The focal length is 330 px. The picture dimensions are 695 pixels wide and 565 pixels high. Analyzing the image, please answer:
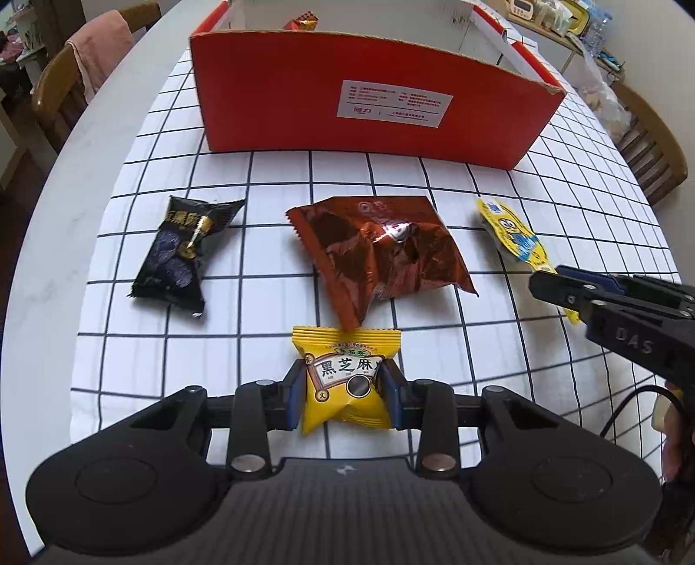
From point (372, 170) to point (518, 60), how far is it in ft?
0.63

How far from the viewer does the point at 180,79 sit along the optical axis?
0.934 feet

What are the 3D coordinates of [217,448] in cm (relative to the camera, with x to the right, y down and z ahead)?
(-7.0, 8.8, 15.4)

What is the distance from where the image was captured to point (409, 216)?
0.17m

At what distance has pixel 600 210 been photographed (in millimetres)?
287

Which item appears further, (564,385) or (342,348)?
(564,385)

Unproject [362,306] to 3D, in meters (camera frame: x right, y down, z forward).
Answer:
(0.009, 0.009, 0.159)

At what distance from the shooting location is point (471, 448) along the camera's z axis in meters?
0.17

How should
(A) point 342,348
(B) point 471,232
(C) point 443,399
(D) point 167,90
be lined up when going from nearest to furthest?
1. (C) point 443,399
2. (A) point 342,348
3. (B) point 471,232
4. (D) point 167,90

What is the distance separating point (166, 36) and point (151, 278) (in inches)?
18.22

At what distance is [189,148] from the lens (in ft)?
0.79

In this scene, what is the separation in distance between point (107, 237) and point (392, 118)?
0.23m

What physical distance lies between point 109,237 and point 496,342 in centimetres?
29.2

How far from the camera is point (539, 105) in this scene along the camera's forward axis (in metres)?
0.19

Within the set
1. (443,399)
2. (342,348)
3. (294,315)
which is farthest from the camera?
(294,315)

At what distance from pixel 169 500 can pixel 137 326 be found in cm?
16.8

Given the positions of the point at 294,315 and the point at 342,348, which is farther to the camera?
the point at 294,315

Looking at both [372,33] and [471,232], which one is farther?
[372,33]

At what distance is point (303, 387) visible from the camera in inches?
5.28

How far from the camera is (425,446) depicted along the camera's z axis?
6.5 centimetres

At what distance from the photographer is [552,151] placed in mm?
314

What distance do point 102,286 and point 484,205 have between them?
0.29 metres

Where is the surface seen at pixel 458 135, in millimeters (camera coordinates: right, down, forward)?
(95, -127, 236)
